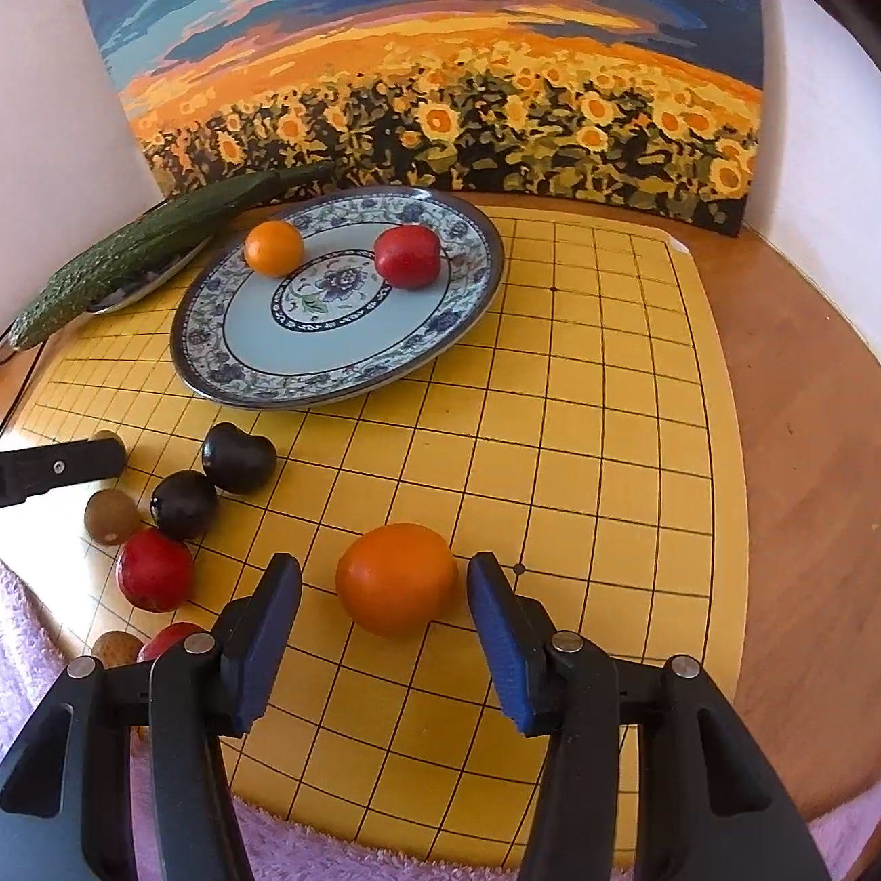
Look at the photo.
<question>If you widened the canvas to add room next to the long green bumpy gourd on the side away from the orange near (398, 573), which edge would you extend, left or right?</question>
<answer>Left</answer>
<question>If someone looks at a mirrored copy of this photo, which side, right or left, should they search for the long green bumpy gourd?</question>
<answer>Right</answer>
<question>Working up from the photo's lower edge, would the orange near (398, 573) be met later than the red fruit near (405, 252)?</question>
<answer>No</answer>
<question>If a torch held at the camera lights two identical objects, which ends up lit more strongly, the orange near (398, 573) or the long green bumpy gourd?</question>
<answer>The orange</answer>
